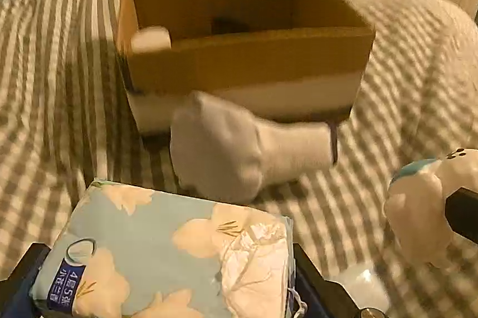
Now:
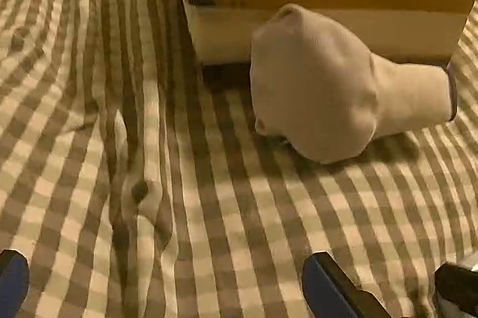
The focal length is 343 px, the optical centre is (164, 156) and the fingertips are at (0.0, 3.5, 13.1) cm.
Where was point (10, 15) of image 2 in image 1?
out of view
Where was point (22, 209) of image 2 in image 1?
[20, 244]
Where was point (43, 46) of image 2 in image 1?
[22, 118]
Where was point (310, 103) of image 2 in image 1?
[210, 166]
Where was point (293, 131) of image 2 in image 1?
[200, 185]
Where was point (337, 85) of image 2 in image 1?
[227, 154]
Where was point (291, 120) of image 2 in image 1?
[199, 177]
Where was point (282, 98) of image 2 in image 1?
[192, 162]
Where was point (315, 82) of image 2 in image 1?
[211, 151]
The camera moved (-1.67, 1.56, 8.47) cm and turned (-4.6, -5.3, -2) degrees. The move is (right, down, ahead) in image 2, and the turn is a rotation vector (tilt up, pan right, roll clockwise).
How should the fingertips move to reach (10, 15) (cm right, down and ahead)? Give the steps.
In image 1: out of view, so can't triangulate
Depth ≈ 25.3 cm
Right of the camera ≈ -13.2 cm
Down from the camera ≈ -12.0 cm
From the fingertips = (right, down, depth) - fingertips = (-13.2, -12.0, 25.3) - (0.0, 3.5, 13.1) = (-13.2, -15.5, 12.2) cm
Is that point where the fingertips would close? no
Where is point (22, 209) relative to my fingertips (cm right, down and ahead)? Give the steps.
In image 1: (20, 244)
Lens distortion: too large to triangulate
Depth ≈ 13.7 cm
Right of the camera ≈ -6.1 cm
Down from the camera ≈ 2.3 cm
From the fingertips = (right, down, depth) - fingertips = (-6.1, 2.3, 13.7) - (0.0, 3.5, 13.1) = (-6.1, -1.2, 0.6) cm
Is that point where the fingertips would close? no
